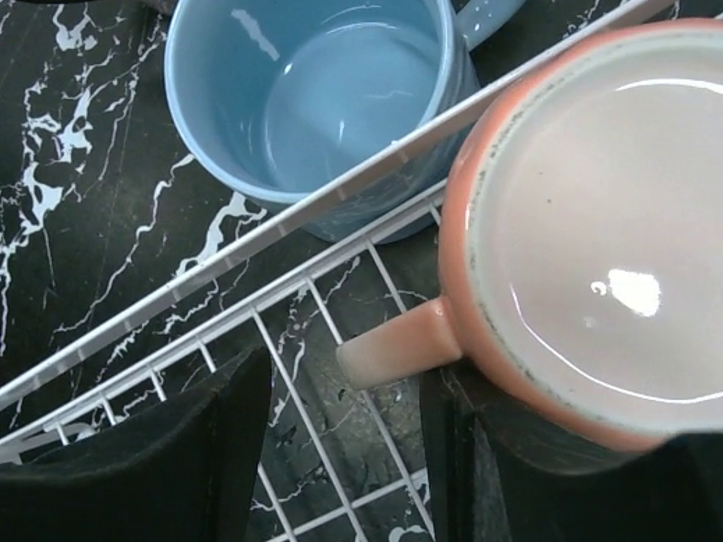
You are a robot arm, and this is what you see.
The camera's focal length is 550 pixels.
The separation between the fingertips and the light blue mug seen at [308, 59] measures one hundred fifty-four millimetres.
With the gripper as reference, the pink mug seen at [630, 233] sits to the right.
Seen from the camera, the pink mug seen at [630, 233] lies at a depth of ninety-five millimetres.
